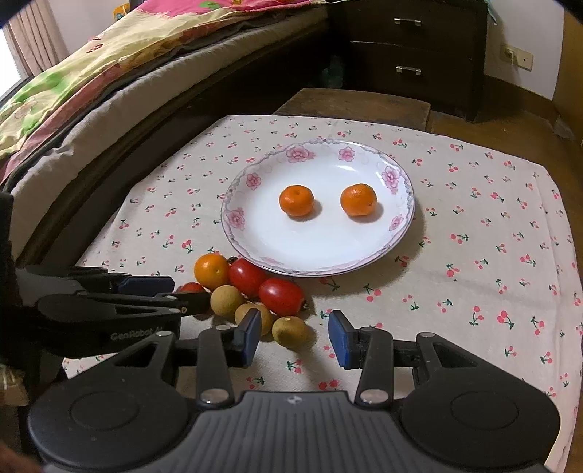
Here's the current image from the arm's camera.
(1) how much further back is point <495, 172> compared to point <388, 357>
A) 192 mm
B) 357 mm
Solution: A
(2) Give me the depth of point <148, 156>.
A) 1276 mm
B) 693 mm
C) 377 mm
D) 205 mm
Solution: C
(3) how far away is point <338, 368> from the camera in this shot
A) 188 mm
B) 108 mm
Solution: A
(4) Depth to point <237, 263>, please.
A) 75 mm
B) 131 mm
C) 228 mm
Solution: C
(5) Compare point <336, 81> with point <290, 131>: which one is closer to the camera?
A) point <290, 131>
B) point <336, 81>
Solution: A
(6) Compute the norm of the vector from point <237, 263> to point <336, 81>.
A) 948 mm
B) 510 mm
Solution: A
